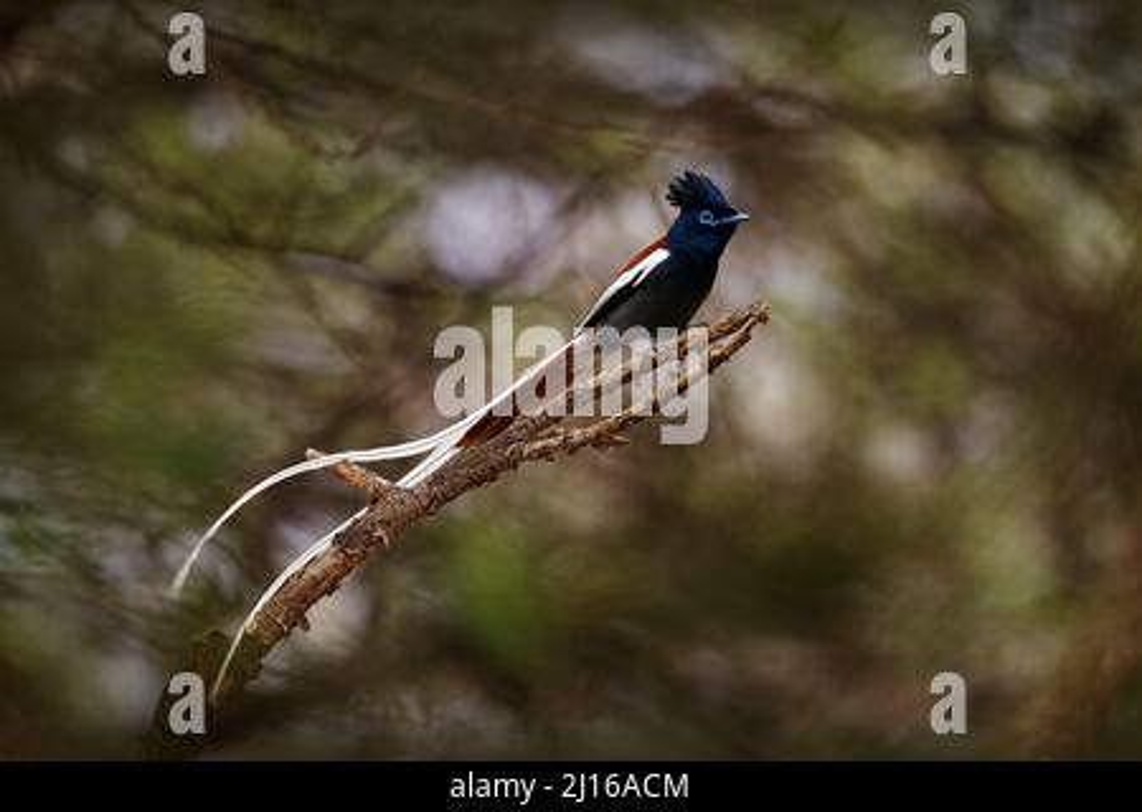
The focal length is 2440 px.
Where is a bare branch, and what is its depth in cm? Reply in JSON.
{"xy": [455, 485], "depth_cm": 107.9}
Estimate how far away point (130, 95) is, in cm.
128.1
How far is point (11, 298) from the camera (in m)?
1.204
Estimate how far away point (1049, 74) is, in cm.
130.7
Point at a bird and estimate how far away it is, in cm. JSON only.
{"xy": [615, 308], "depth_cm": 117.1}
